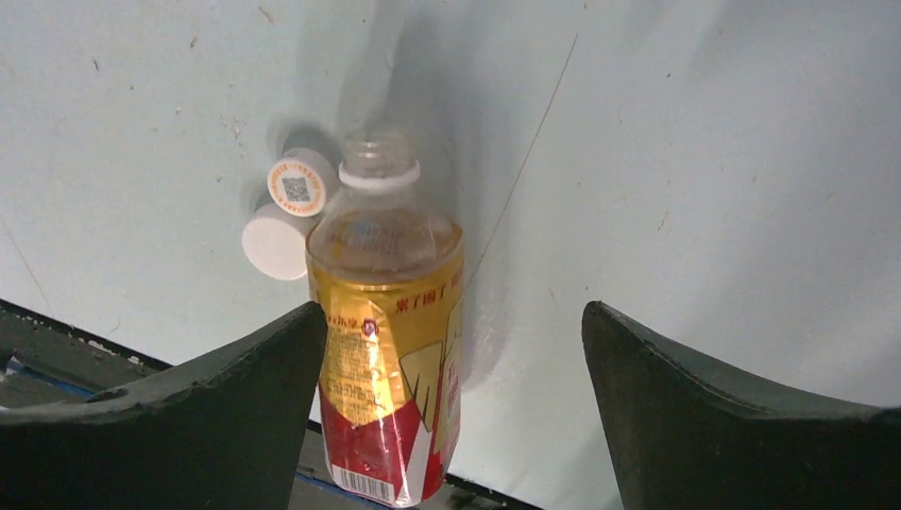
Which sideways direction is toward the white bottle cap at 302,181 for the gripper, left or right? left
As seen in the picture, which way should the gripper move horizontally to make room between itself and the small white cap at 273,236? right
